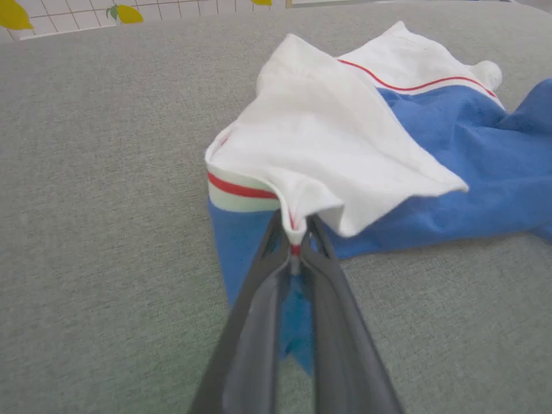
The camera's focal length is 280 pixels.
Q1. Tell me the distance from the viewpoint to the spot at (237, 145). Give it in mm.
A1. approx. 131 mm

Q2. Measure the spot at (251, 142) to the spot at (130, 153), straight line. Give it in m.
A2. approx. 0.094 m

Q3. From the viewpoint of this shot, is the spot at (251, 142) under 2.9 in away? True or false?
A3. false

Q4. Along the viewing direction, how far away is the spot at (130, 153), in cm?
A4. approx. 17.9 cm

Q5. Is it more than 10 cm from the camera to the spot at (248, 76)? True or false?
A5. true

